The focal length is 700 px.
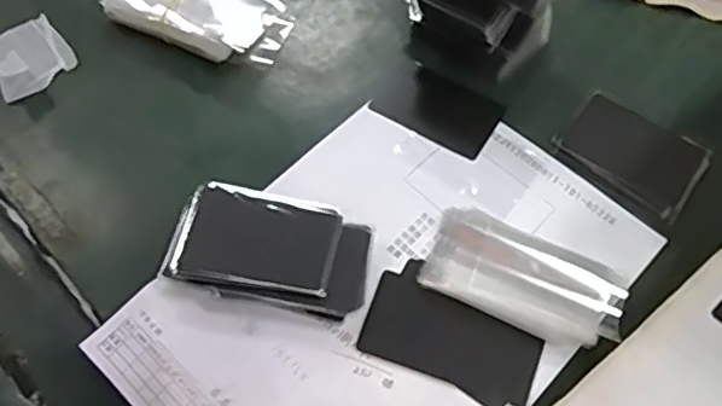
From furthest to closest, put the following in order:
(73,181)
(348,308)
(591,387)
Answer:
(73,181)
(348,308)
(591,387)

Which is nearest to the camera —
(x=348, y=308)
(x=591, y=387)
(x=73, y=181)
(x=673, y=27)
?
(x=591, y=387)

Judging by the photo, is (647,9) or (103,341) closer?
(103,341)

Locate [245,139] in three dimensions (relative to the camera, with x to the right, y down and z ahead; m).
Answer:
(-0.079, -0.043, 0.479)

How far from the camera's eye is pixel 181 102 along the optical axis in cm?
49.3

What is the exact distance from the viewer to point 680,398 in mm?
360

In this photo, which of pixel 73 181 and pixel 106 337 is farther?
pixel 73 181

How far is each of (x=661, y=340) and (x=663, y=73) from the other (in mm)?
224

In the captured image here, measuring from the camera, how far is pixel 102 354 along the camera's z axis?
0.40m

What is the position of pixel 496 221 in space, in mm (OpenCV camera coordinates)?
(87, 12, 445)

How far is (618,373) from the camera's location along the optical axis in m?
0.37

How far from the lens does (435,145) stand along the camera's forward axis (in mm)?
476

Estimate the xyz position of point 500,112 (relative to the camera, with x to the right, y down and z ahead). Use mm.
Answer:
(97, -63, 486)

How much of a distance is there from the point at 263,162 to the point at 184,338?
12.8 cm

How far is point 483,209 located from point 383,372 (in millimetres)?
124

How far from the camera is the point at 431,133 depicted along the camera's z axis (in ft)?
1.58

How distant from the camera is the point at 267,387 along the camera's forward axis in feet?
1.29

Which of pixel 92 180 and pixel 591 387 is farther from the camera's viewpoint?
pixel 92 180

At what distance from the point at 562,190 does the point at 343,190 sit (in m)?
0.14

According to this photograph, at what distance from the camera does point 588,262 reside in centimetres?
43.3

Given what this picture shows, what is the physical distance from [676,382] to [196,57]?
0.37m

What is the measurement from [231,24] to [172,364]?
0.24m

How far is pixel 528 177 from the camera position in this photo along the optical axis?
46.4cm
